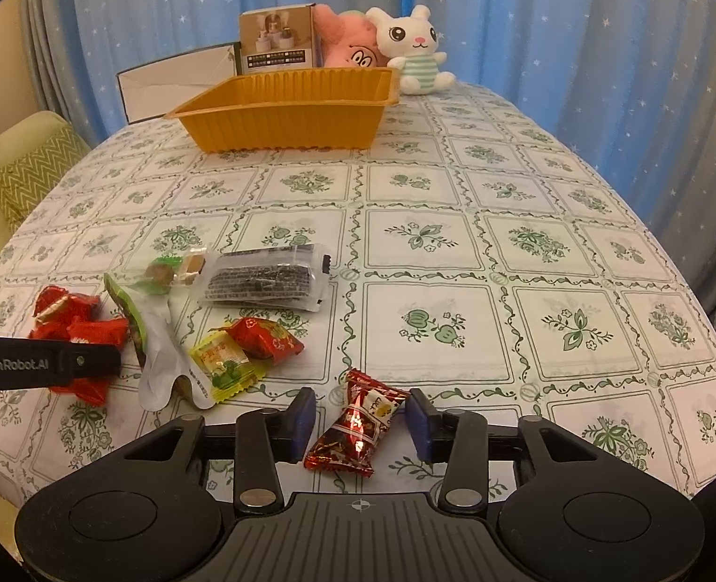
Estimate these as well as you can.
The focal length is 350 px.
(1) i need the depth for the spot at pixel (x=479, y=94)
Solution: 62.1 cm
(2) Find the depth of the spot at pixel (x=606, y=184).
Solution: 35.8 cm
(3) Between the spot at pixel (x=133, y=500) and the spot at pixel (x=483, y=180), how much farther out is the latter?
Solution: 29.1 cm
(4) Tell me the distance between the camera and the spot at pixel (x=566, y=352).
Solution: 18.8 cm
